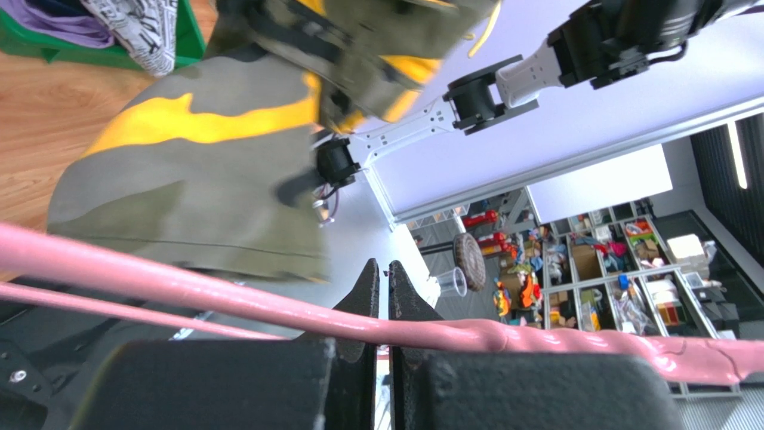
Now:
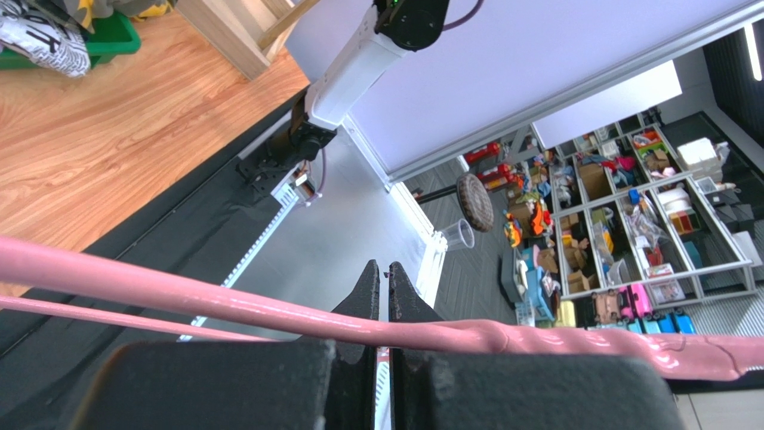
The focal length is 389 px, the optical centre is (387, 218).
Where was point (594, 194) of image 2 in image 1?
[585, 275]
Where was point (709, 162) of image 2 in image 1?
[696, 258]
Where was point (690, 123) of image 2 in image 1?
[680, 220]
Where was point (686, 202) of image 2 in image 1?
[674, 294]
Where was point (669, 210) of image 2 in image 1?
[656, 300]
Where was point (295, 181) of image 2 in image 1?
[313, 203]
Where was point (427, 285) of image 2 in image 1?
hidden
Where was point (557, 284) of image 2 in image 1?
hidden
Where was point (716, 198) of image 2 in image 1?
[702, 294]
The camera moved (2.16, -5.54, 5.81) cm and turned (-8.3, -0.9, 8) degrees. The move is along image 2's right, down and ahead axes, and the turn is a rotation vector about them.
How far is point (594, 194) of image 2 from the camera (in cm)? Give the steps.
Match in image 1: (585, 275)
Lens distortion: small
With the camera's turn undone = (585, 275) rotated by (8.3, 0.9, -8) degrees = (594, 190)
Disparity in y = 190 - 194 = -4 px, too small to triangulate
Depth by eye ≈ 496.1 cm
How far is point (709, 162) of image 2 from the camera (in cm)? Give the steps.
Match in image 1: (696, 258)
Lens distortion: small
With the camera's turn undone = (696, 258) rotated by (8.3, 0.9, -8) degrees = (706, 157)
Disparity in y = 157 - 162 = -5 px, too small to triangulate
Depth by eye ≈ 414.0 cm
